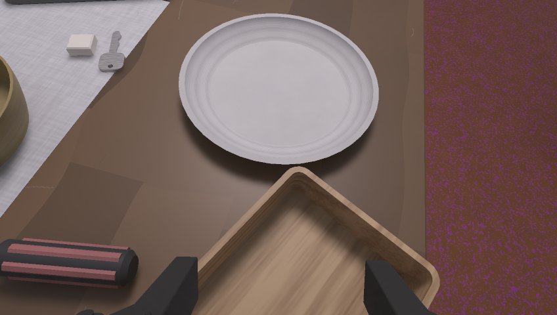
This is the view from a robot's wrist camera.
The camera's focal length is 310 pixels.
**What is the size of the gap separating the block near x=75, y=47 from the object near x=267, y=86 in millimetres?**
83

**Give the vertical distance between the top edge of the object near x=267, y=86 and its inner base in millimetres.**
12

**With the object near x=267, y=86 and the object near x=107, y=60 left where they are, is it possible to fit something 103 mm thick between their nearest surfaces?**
No

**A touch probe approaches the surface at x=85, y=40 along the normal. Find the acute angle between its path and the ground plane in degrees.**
90

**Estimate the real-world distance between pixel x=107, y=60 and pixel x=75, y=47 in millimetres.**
27

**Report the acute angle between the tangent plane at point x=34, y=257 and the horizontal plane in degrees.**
5

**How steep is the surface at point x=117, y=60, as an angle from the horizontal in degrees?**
0

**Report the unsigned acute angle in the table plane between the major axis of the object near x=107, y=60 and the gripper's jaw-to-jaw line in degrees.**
82

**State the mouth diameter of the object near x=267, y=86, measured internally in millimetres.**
151

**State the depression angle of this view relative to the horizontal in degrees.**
60

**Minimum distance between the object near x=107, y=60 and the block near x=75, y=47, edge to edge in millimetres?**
7

